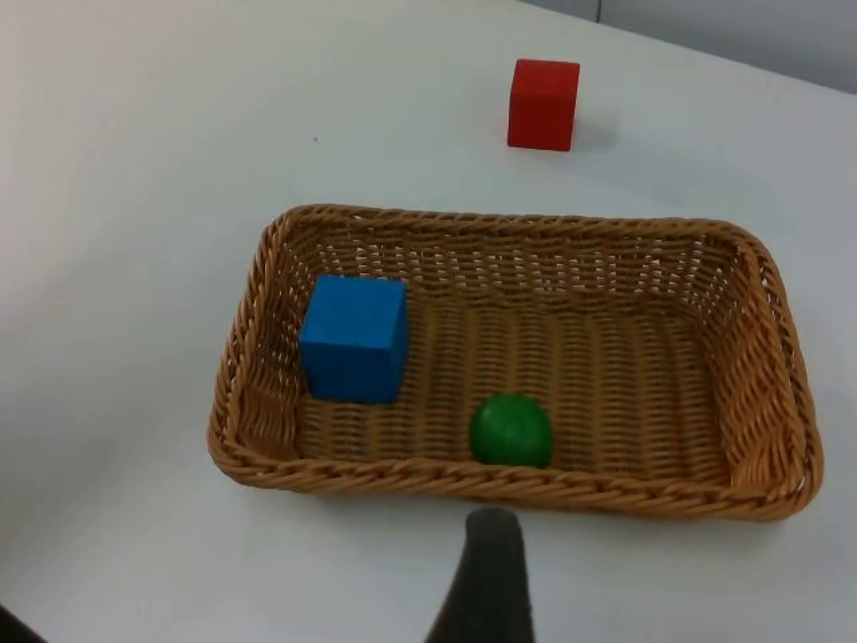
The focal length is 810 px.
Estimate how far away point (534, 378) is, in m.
0.480
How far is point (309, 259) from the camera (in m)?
0.512
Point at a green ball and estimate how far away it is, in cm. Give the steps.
Position in the image: (509, 429)
Edges: (472, 426), (552, 432)
Apparent size = sqrt((552 - 472)^2 + (432 - 426)^2) = 80 px
Physical size: about 4.1 cm
Depth = focal length * physical size / apparent size = 810 * 4.1 / 80 = 41.5 cm
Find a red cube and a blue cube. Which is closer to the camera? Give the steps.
Red cube: at (545, 102), depth: about 61.2 cm
Blue cube: at (355, 339), depth: about 42.7 cm
Comparison: 42.7 < 61.2
Answer: blue cube
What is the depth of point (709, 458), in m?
0.441
